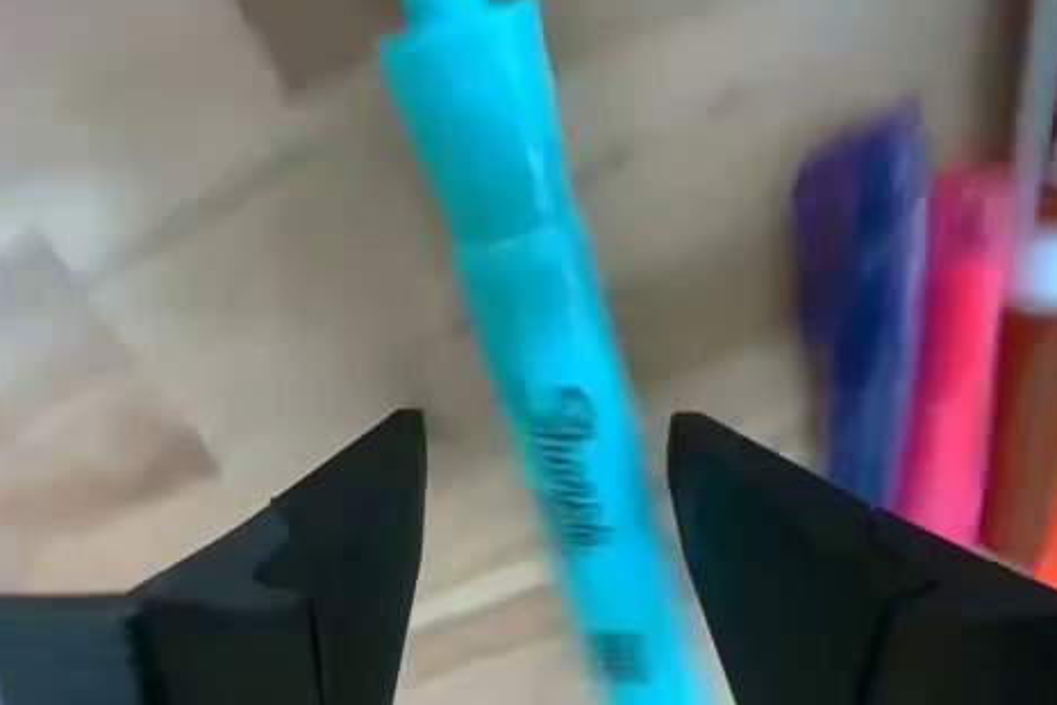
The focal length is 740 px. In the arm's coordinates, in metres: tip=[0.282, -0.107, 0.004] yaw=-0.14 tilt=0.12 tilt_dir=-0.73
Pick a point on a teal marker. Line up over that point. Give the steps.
Teal marker: pixel (523, 339)
Going straight down, the gripper lands at: (561, 450)
Gap right in the picture ≈ -0.007 m
Gap up in the picture ≈ 0.023 m
Picture right, in the arm's axes = (cos(yaw), sin(yaw)) = (cos(-0.14), sin(-0.14)) = (0.990, -0.140)
Picture up, in the arm's axes = (-sin(yaw), cos(yaw)) = (0.140, 0.990)
Move = gap right × picture right + gap up × picture up = -0.007 × (0.990, -0.140) + 0.023 × (0.140, 0.990) = (-0.004, 0.024) m
Goal = tip + move = (0.282, -0.107) + (-0.004, 0.024) = (0.278, -0.083) m
Distance to move = √((-0.004)² + 0.024²) = 0.024 m
Already lined up (within 0.02 m)? 0.024 ≥ 0.02, so no
